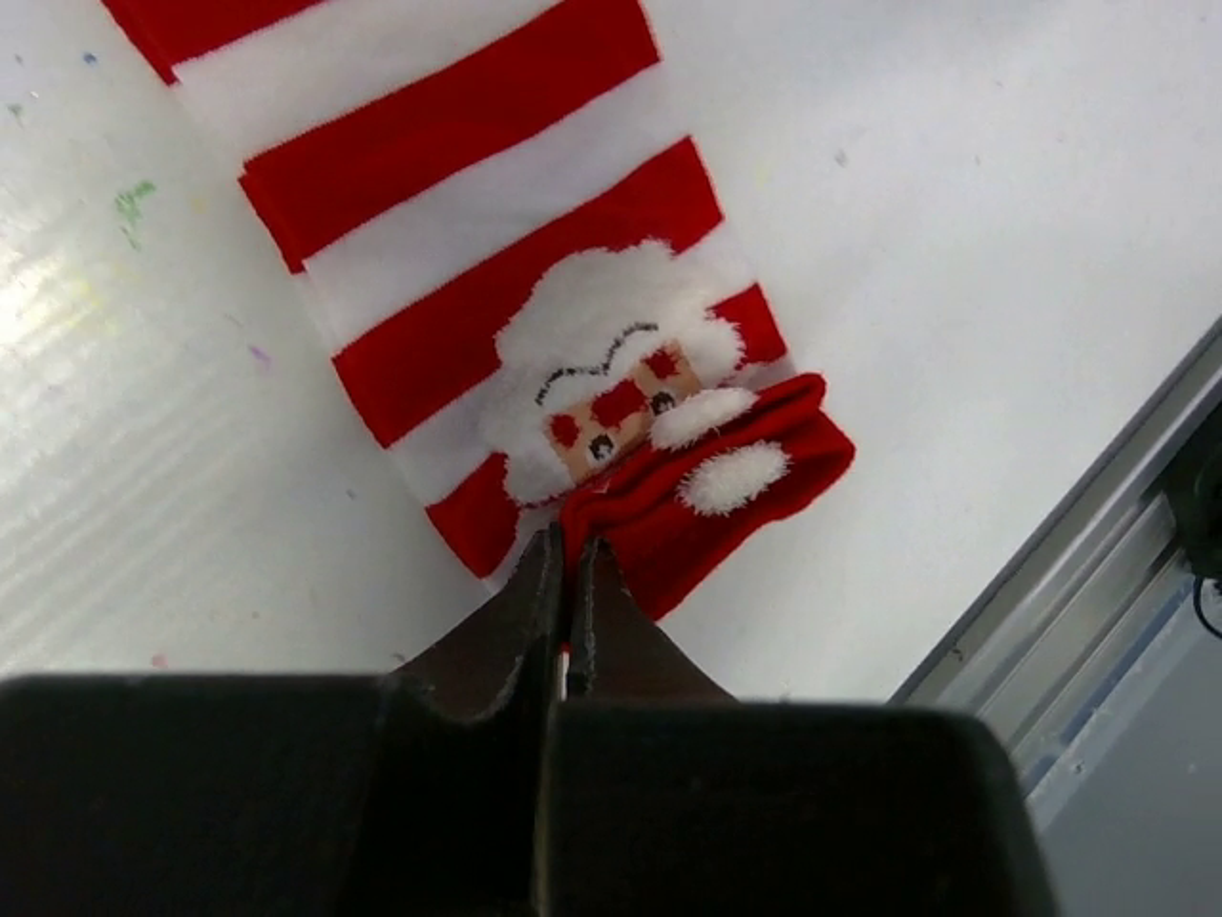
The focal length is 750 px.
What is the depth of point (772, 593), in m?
0.193
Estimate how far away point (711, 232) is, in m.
0.161
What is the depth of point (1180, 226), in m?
0.232
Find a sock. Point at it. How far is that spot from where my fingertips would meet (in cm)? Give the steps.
Where the fingertips would meet: at (578, 552), depth ≈ 14.9 cm
Sock: at (472, 176), depth ≈ 13.7 cm
Forward = object depth - fingertip depth = 13.7 - 14.9 = -1.2 cm
Right of the fingertips ≈ -1.9 cm
Down from the fingertips ≈ -7.0 cm
Total distance = sqrt(forward^2 + right^2 + down^2) = sqrt((-1.2)^2 + (-1.9)^2 + (-7.0)^2) = 7.4 cm
